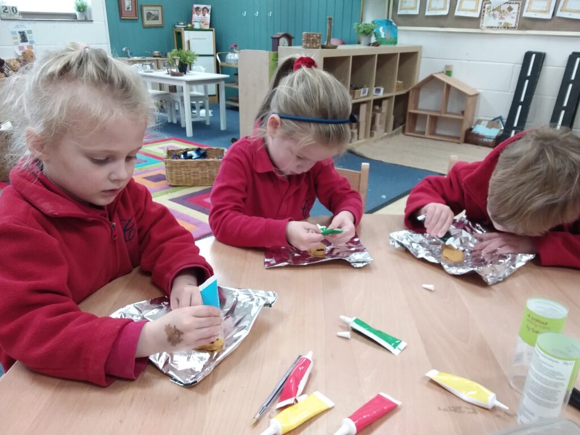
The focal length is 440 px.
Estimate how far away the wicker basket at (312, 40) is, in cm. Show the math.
Edge pixels: (301, 40), (321, 40)
True span ≈ 13.8 cm
Apparent span = 321 - 301 = 20 px
Distance from the camera = focal length × true span / apparent span = 440 × 13.8 / 20 = 303.6 cm
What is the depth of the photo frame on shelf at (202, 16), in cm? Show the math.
Edge pixels: (201, 4), (201, 28)
True span ≈ 32.3 cm
Apparent span = 28 - 4 = 24 px
Distance from the camera = focal length × true span / apparent span = 440 × 32.3 / 24 = 592.2 cm
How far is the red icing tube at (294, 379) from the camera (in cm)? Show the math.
Edge pixels: (311, 351), (283, 407)
True span ≈ 8.6 cm
Apparent span = √((311 - 283)² + (407 - 351)²) = 63 px
Distance from the camera = focal length × true span / apparent span = 440 × 8.6 / 63 = 60.1 cm
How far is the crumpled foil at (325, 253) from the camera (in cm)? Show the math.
Edge pixels: (263, 265), (366, 250)
True span ≈ 22.9 cm
Apparent span = √((366 - 263)² + (265 - 250)²) = 104 px
Distance from the camera = focal length × true span / apparent span = 440 × 22.9 / 104 = 96.9 cm
